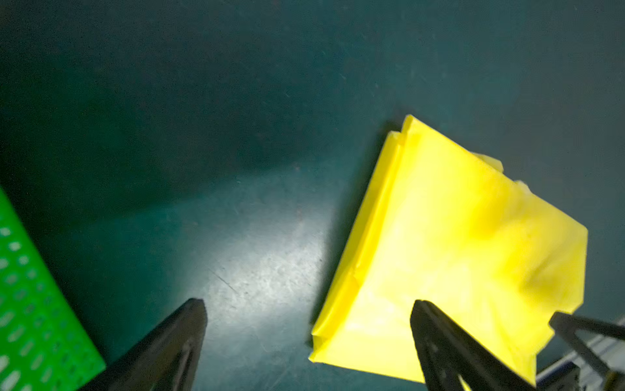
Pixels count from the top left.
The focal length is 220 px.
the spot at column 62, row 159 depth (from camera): 4.6 in.
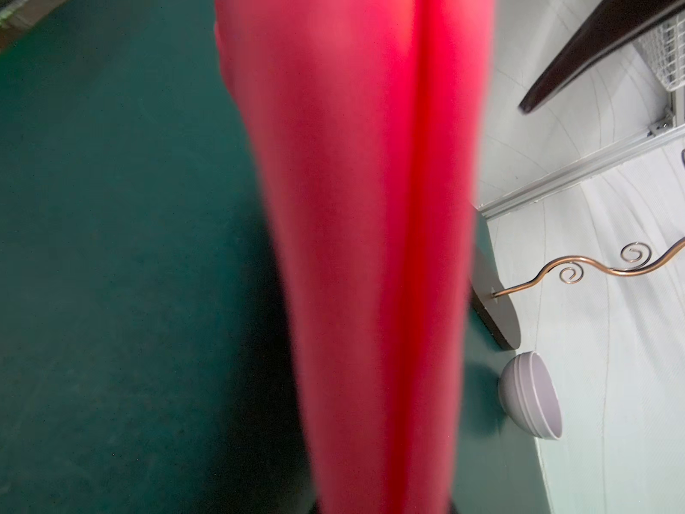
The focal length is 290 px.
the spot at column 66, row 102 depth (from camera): 7.2 in.
